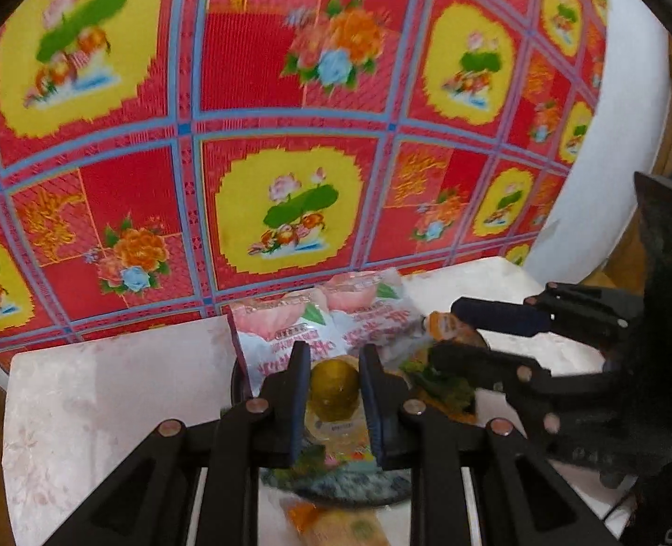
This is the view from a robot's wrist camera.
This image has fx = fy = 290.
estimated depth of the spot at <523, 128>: 24.9 cm
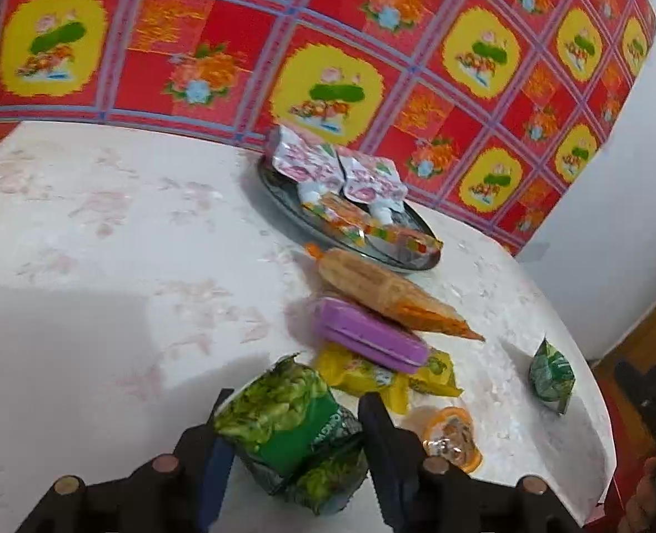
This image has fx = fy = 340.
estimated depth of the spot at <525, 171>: 47.5 cm
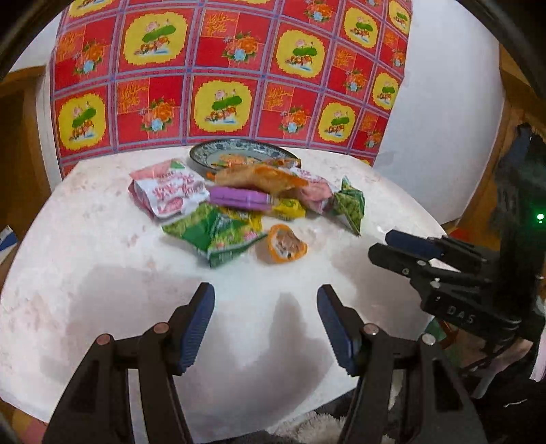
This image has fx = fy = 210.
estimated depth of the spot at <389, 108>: 46.6 cm
